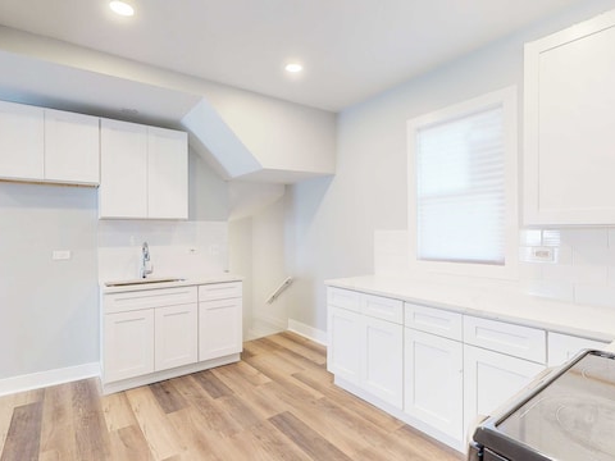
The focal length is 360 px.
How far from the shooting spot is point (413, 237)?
10.1 feet

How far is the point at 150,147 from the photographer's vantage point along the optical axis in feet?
11.2

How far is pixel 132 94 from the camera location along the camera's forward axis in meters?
2.98

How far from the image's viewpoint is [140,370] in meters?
3.11

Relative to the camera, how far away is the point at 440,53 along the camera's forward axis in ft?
8.50

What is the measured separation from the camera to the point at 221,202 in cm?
414

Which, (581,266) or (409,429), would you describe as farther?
(409,429)

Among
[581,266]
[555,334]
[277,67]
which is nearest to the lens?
[555,334]

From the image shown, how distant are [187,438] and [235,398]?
1.85 ft

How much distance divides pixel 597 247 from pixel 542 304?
43 cm

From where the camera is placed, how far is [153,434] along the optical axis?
7.94ft

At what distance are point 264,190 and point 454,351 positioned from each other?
10.1 feet

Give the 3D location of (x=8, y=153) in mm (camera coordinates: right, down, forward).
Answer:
(-2288, -595, 2878)

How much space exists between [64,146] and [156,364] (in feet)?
6.51

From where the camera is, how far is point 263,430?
2433 mm

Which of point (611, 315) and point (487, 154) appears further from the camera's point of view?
point (487, 154)

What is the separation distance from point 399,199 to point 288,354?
6.59 ft

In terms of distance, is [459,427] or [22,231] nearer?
[459,427]

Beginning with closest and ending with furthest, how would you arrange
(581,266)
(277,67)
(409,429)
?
1. (581,266)
2. (409,429)
3. (277,67)

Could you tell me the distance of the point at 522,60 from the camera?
89.8 inches

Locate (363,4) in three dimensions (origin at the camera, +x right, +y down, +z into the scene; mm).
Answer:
(326, -1305, 2063)

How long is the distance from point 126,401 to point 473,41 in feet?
12.2

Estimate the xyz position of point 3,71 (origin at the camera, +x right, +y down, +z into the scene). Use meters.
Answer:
(-2.09, -1.10, 2.58)
